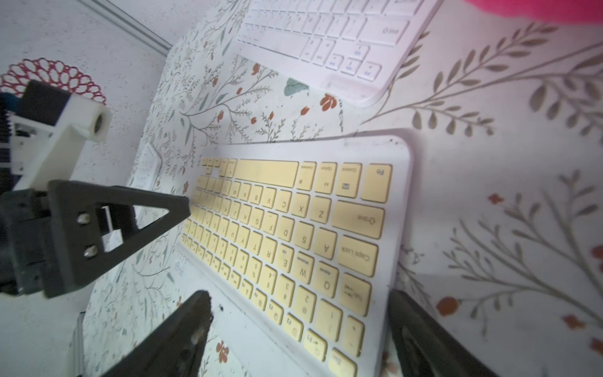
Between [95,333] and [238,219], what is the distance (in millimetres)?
505

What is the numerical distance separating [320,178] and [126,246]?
140mm

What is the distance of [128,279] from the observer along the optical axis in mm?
370

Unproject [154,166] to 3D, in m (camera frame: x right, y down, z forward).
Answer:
(-0.280, -0.033, 0.406)

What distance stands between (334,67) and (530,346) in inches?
6.52

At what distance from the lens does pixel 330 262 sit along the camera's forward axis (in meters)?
0.12

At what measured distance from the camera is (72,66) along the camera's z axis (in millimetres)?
518

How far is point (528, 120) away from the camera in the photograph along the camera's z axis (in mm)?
84

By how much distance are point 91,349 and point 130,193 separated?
50.1 centimetres

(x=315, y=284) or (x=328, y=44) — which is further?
(x=328, y=44)

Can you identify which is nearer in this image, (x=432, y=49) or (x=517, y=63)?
(x=517, y=63)

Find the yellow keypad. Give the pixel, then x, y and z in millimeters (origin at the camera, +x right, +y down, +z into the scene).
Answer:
[294, 234], at (-3, 32, 143)

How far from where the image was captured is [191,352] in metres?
0.08

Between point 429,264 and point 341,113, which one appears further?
point 341,113

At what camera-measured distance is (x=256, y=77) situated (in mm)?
235

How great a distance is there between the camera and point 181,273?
0.24m

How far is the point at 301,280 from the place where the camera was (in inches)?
5.13

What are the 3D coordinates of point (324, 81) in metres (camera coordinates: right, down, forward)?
(0.019, -0.073, 0.160)
